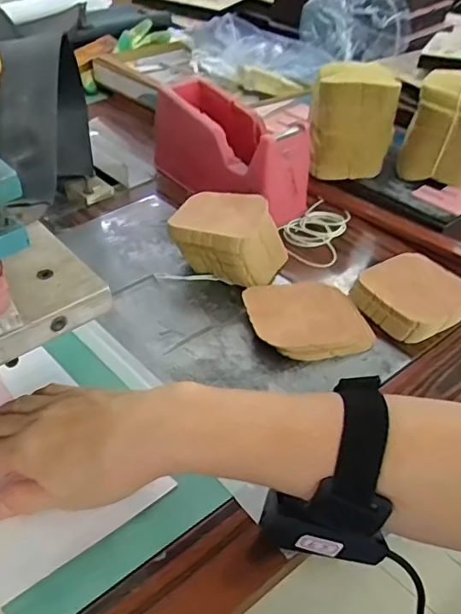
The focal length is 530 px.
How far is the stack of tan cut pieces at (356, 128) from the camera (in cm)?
57.2
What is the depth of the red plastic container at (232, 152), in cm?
58.8
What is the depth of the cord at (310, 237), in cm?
56.0
